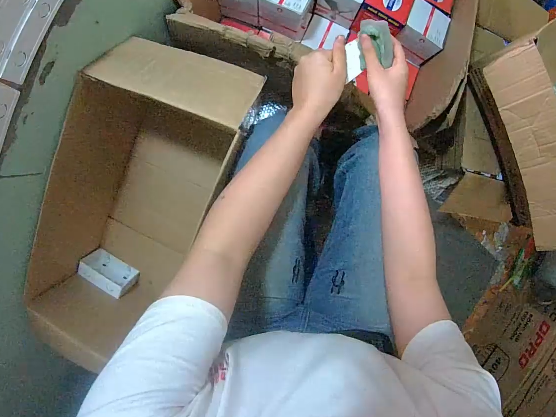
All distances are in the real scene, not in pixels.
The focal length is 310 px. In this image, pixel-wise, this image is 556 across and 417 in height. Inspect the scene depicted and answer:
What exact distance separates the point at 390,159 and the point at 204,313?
0.29m

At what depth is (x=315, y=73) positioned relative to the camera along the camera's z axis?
379mm

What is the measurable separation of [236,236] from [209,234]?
29 millimetres

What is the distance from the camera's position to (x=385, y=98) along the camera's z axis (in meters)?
0.38

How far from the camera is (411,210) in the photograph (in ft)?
1.19

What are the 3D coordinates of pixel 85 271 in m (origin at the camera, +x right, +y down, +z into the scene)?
(-0.464, 0.165, 0.630)

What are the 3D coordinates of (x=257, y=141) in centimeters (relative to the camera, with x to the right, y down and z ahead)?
(-2.9, -9.7, 43.3)

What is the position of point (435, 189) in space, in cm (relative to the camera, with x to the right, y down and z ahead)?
(59.2, -6.0, 103.0)

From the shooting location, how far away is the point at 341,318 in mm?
456

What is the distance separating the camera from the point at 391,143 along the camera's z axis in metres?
0.38

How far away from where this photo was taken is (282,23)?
0.71m

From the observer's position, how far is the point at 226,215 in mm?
325

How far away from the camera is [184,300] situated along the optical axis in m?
0.25

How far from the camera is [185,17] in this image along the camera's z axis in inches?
19.21
